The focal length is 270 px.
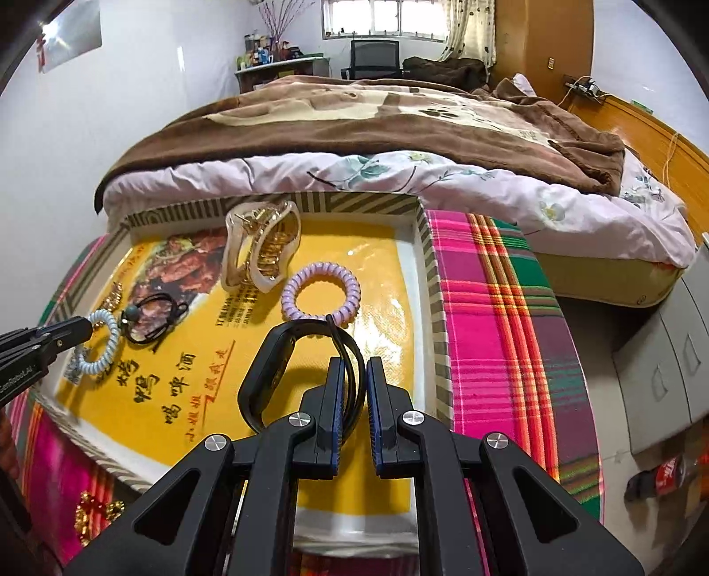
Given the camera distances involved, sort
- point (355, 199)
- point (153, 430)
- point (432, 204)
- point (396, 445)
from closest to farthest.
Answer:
point (396, 445) < point (153, 430) < point (355, 199) < point (432, 204)

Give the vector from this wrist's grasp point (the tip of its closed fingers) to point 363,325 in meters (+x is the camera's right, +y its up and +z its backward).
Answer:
(0.006, 0.019, -0.038)

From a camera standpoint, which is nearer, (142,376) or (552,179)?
(142,376)

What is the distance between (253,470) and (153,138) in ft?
2.986

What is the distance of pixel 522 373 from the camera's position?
14.2 centimetres

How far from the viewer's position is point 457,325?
16.7cm

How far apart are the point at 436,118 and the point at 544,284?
716 mm

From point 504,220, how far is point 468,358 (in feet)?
1.214

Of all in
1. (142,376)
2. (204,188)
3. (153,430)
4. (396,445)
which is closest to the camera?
(396,445)

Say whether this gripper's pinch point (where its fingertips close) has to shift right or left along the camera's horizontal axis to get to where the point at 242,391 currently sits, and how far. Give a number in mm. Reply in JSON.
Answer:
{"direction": "left", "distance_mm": 50}

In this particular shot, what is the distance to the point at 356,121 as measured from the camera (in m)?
0.597

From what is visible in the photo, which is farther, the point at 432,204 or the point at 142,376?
the point at 432,204

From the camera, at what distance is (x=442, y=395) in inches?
4.38

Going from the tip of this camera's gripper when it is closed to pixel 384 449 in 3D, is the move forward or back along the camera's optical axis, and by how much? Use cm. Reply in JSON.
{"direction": "back", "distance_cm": 6.1}

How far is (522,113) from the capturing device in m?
0.955

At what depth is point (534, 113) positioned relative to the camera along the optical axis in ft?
2.981

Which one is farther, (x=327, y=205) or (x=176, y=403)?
(x=327, y=205)

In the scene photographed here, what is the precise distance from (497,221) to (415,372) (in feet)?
0.618

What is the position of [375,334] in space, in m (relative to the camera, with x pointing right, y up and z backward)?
(0.014, -0.022, -0.163)

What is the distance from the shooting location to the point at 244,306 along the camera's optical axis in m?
0.178

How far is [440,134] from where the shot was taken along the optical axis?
0.578m

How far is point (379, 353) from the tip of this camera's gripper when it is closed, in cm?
3.0

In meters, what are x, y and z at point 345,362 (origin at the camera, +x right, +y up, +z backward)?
(-0.003, -0.029, -0.121)

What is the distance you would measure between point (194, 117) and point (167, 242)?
0.776 m

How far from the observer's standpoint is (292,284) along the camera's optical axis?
17.9 centimetres

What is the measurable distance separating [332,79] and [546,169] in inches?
58.11

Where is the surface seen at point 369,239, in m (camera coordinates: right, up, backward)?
(0.014, 0.048, -0.220)
